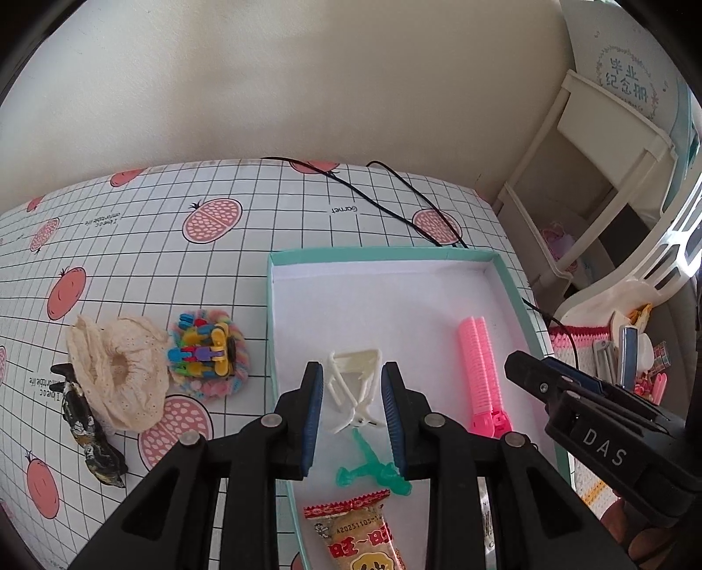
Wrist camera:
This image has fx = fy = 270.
Prompt: Compare the depth of the spot at pixel (331, 404) and the spot at pixel (488, 165); which is closer to the camera?
Response: The spot at pixel (331, 404).

Prompt: Compare the depth of the spot at pixel (552, 388) and the spot at pixel (470, 495); which is closer to the camera?
Response: The spot at pixel (470, 495).

Prompt: Compare the depth of the spot at pixel (452, 120) and the spot at pixel (136, 374); which is closer to the camera?
Response: The spot at pixel (136, 374).

Prompt: I want to know how far the spot at pixel (132, 391) is from the camera. (Unit: metres)
Response: 0.14 m.

Prompt: Measure the spot at pixel (452, 120) to the spot at pixel (552, 388), straight line. (Unit: metres)
Response: 0.41 m.

